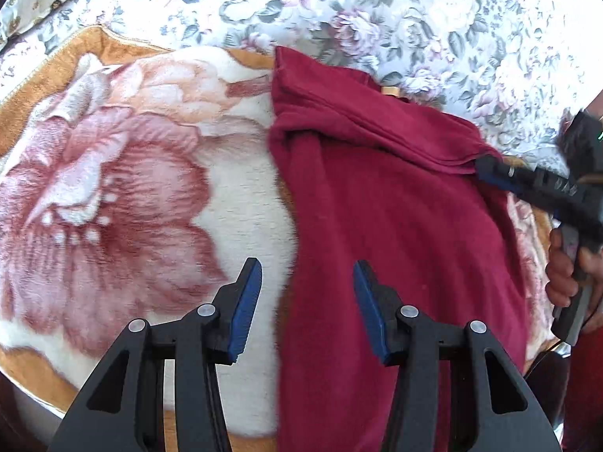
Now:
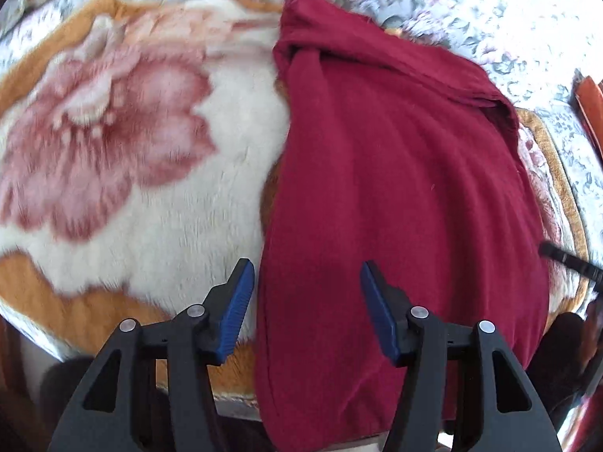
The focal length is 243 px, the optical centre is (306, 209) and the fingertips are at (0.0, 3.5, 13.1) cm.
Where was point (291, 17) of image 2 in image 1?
[284, 91]
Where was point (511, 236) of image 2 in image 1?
[493, 313]
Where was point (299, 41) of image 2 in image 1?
[295, 126]
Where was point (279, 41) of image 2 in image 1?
[274, 125]
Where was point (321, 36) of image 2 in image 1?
[317, 116]
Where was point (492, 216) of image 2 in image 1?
[476, 303]
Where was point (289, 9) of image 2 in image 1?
[280, 80]
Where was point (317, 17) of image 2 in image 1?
[311, 90]
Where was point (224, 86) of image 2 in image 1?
[223, 182]
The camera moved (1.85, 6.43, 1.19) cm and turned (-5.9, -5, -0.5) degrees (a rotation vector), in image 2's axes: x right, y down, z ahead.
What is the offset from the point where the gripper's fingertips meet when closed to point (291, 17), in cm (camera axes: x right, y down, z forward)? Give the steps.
In image 1: (284, 91)
Lens distortion: too large to triangulate
Depth ≈ 20.1 cm
Right of the camera ≈ -1.6 cm
Down from the camera ≈ -20.6 cm
Offset = (right, down, depth) − fingertips = (-1.6, -20.6, 20.1) − (0.0, 3.5, 13.1) = (-1.6, -24.1, 7.0) cm
Would closing now pinch that exact spot? no
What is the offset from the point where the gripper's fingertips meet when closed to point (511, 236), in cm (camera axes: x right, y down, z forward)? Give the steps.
In image 1: (493, 313)
Lens distortion: too large to triangulate
Depth ≈ 15.9 cm
Right of the camera ≈ 18.4 cm
Down from the camera ≈ 2.4 cm
Offset = (right, down, depth) − fingertips = (18.4, 2.4, 15.9) − (0.0, 3.5, 13.1) = (18.4, -1.1, 2.8) cm
Would closing now pinch that exact spot? no
